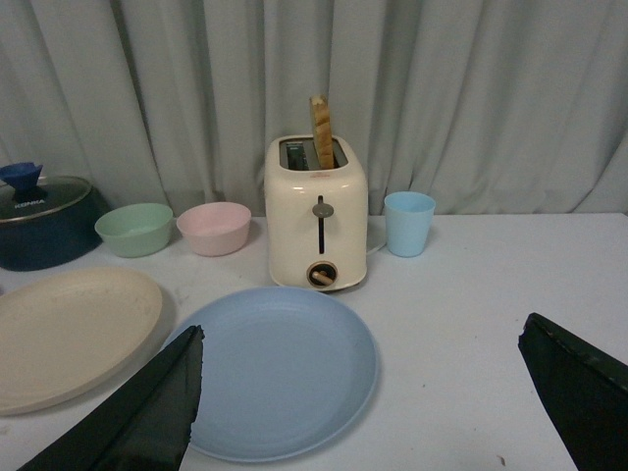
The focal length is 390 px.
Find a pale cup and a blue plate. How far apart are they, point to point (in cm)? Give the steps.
Pale cup: at (409, 222), depth ≈ 58.1 cm
Blue plate: at (280, 368), depth ≈ 42.0 cm
Gap in the image plane ≈ 24.3 cm
Depth gap = 58.1 − 42.0 = 16.1 cm
Total distance = √(gap in the image plane² + depth gap²) = √(24.3² + 16.1²) = 29.1 cm
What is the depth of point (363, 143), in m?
0.622
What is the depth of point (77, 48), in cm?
55.8
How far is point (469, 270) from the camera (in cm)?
58.5
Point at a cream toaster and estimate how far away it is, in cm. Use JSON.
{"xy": [316, 226], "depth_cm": 47.3}
